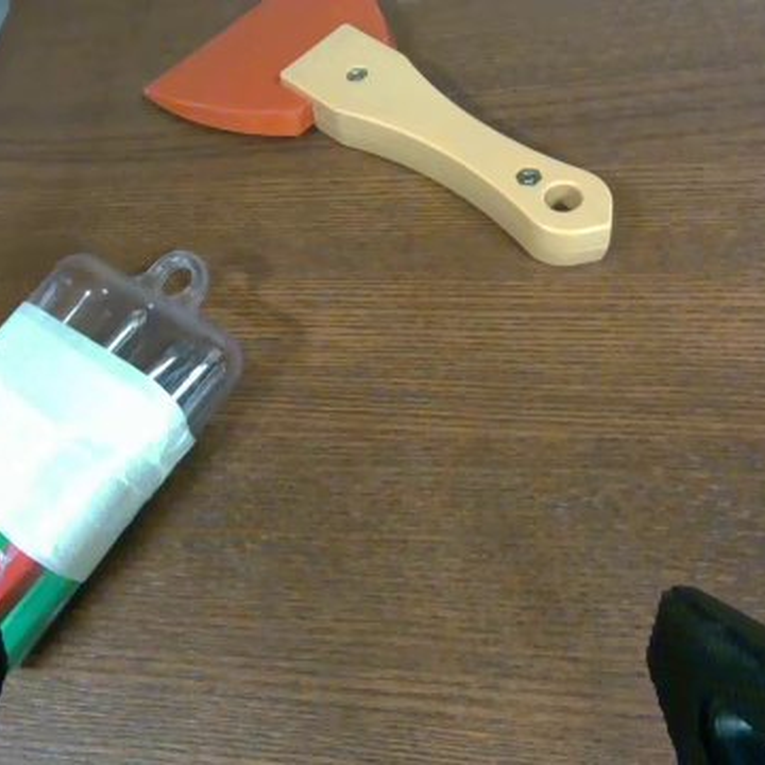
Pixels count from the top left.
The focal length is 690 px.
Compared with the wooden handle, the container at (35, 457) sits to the left in the photo.
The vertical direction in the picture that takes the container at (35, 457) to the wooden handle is up.
